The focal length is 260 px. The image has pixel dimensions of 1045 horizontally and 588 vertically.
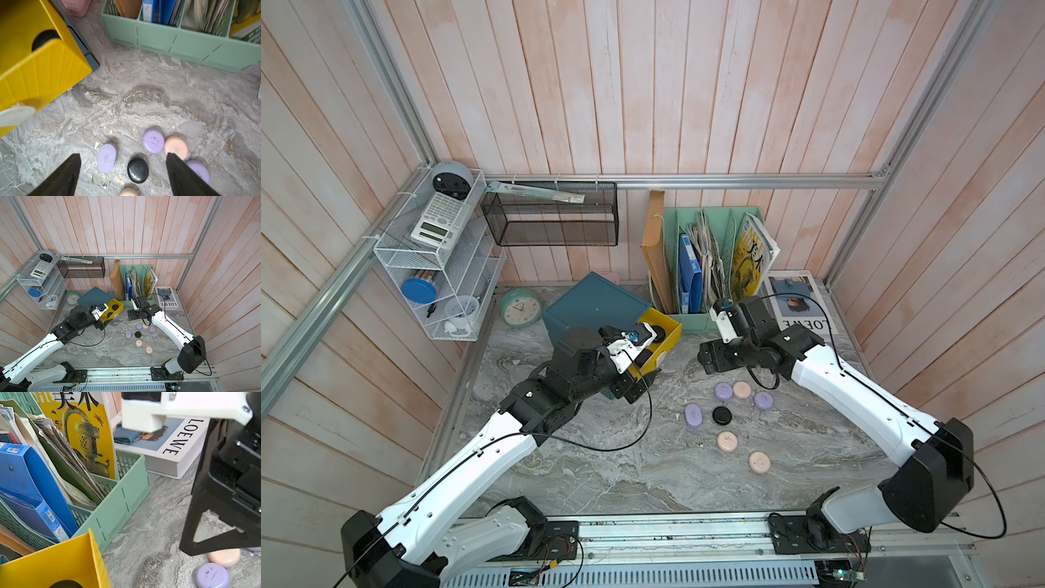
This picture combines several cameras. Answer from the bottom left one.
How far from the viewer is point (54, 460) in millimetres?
448

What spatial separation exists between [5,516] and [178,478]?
14.74 inches

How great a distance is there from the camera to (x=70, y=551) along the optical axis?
9.59 inches

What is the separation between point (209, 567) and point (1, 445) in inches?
14.03

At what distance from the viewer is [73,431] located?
1.843 feet

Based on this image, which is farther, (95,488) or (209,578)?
(95,488)

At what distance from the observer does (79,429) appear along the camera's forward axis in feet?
1.809

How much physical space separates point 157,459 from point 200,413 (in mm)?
415

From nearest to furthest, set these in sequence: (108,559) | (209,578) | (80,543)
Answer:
(80,543) < (209,578) < (108,559)

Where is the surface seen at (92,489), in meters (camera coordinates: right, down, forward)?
(-0.074, 0.003, 0.495)

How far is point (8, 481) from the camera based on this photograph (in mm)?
398

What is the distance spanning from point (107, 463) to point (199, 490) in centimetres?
39.5

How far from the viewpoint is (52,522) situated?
38.9 centimetres

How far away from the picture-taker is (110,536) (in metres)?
0.498

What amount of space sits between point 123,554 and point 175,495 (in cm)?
17.0

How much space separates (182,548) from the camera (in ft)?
0.742

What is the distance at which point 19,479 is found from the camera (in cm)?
38.0

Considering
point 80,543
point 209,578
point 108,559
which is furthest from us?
point 108,559

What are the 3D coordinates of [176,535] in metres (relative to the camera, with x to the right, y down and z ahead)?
(0.085, 0.084, 0.484)

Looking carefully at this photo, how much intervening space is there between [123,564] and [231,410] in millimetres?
336

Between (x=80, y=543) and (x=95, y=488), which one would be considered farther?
(x=95, y=488)

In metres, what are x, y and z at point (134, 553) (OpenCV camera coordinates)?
(0.006, 0.113, 0.473)
